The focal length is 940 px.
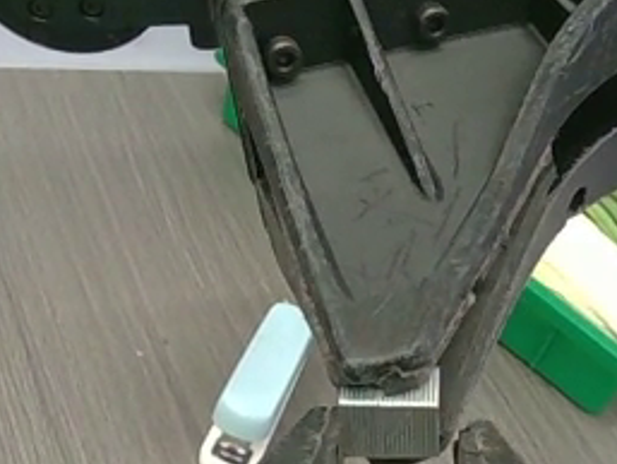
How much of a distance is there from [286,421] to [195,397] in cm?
5.0

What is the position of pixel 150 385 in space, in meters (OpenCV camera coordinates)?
(-0.083, 0.082, 0.504)

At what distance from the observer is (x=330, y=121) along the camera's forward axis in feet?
0.563

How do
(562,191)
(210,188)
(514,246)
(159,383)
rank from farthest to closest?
(210,188)
(159,383)
(562,191)
(514,246)

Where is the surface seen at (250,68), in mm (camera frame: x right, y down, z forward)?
(-10, -29, 172)

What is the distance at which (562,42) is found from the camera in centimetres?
16.9

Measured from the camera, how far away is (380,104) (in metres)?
0.171

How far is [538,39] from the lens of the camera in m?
0.184

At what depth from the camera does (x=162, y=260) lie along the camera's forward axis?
579 mm

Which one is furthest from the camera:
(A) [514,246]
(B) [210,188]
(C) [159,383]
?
(B) [210,188]

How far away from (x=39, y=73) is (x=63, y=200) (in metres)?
0.134

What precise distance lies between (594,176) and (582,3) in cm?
4.1

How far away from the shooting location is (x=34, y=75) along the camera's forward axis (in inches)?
26.94

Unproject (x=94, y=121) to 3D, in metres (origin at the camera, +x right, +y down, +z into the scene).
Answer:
(-0.143, -0.073, 0.666)

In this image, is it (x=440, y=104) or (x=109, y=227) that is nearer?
(x=440, y=104)

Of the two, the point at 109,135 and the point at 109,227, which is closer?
the point at 109,227

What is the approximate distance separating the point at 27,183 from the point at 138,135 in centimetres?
9.3

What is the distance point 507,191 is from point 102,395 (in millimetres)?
376

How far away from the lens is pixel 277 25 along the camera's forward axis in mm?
177

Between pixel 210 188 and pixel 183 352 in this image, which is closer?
pixel 183 352

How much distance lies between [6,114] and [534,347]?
37.3 cm

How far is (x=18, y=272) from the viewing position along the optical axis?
21.35 inches

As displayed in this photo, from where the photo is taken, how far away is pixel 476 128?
16.8 cm
